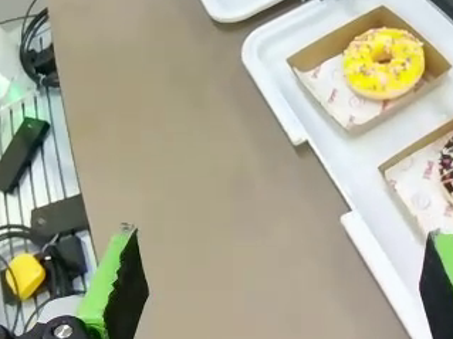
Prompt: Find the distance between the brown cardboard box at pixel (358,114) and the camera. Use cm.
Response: Approximately 55.9cm.

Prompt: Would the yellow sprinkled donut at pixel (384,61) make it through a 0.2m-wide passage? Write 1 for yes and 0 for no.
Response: 1

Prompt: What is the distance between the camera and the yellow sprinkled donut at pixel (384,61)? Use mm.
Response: Somewhere near 579mm.

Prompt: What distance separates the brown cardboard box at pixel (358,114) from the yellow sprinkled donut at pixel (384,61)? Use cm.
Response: Around 7.2cm, point to point.

